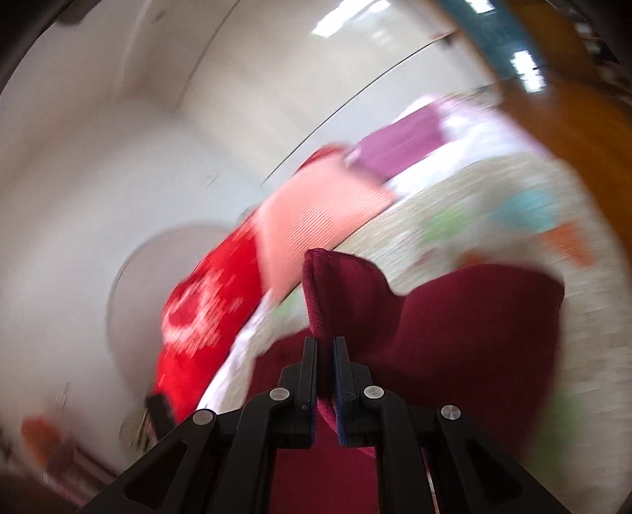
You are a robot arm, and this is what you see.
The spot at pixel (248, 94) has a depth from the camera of 1.79 meters.
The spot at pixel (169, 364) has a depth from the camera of 0.63 meters.
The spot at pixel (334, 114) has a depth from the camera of 1.77 meters.
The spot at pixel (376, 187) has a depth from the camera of 0.53 meters.
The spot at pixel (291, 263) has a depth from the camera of 0.63 meters.
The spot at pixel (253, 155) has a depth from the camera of 2.22 meters.
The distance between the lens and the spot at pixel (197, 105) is 1.94 meters.
